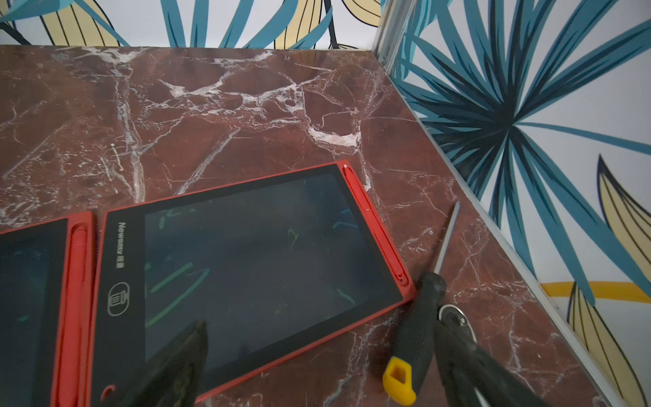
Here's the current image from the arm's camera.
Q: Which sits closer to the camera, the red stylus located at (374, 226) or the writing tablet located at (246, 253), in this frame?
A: the writing tablet
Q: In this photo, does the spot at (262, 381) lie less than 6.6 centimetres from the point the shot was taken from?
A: no
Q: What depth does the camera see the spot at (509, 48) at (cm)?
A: 25.6 centimetres
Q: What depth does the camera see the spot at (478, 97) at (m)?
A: 0.298 metres
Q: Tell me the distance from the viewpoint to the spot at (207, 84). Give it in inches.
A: 11.6 inches
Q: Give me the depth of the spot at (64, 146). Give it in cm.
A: 21.6 centimetres
